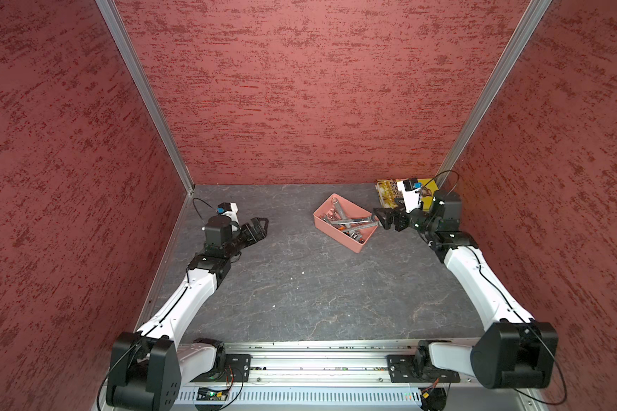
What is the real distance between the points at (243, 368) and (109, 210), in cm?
60.5
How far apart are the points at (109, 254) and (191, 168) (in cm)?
55.1
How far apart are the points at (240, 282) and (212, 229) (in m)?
0.371
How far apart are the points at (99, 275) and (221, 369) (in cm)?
42.8
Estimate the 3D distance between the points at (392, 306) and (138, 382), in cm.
74.5
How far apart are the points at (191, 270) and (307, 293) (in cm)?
45.1
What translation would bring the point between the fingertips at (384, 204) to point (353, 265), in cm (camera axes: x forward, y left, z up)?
16.2, 6.3, -22.8
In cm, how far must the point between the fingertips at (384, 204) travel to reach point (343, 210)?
29.3
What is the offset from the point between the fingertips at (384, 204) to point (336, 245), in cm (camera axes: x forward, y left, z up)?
21.8, 12.2, -16.0
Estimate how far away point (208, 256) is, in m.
0.634
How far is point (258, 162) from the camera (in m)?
1.167
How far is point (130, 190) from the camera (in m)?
0.841
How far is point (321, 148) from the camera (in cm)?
110.1
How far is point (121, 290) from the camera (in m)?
0.801
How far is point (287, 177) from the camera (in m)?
1.230
